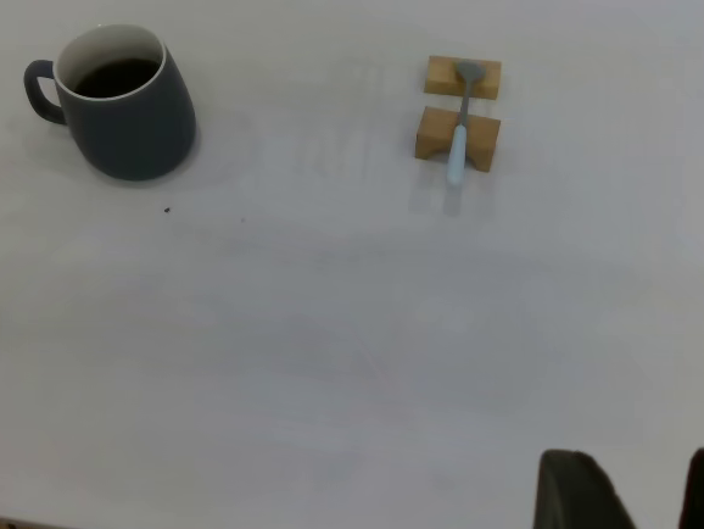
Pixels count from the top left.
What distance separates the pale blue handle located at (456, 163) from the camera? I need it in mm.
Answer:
547mm
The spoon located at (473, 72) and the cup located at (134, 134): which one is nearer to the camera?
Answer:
the cup
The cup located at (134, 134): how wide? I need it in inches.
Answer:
3.5in
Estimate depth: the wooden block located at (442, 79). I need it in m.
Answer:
0.619m
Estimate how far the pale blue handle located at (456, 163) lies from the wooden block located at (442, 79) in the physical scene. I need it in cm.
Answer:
11.0cm
